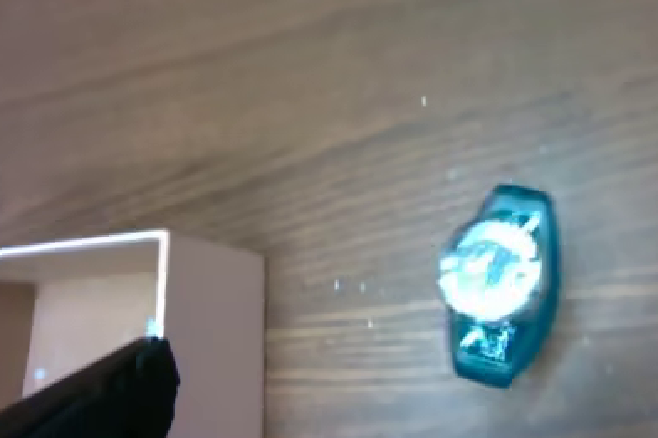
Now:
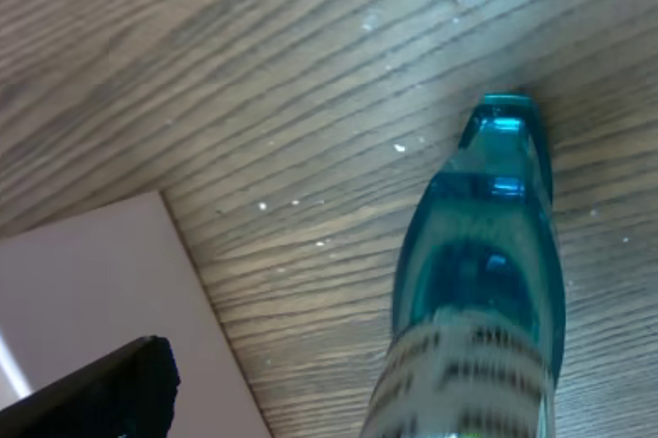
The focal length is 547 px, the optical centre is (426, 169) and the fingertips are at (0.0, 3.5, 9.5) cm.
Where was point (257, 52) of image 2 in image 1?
[373, 177]
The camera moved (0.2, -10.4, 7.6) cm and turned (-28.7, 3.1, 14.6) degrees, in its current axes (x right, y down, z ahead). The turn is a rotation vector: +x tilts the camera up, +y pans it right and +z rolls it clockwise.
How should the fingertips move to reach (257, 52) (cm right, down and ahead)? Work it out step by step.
Same point in image 1: (373, 177)
Lens distortion: small
With the camera's turn undone = (373, 177) rotated by (28.7, -3.1, -14.6) degrees = (300, -98)
Disparity in y = -98 - 52 = -150 px
Pixels from centre = -98 - 169 = -267 px
Depth = (focal length * move down - pixels from centre * move ahead) / disparity = (547 * (-10.4) - (-267) * 7.6) / (-150) = (-5688.8 - (-2029.2)) / (-150) = -3659.6 / (-150) = 24.4 cm
Right of the camera = (x - centre x) * depth / focal length = (257 - 426) * 24.4 / 547 = -7.5 cm
Down from the camera = (y - centre y) * depth / focal length = (52 - 169) * 24.4 / 547 = -5.2 cm
From the fingertips = (right, down, depth) - fingertips = (-7.5, -5.2, 24.4) - (0.0, 3.5, 9.5) = (-7.5, -8.7, 14.9) cm
Between the fingers? no
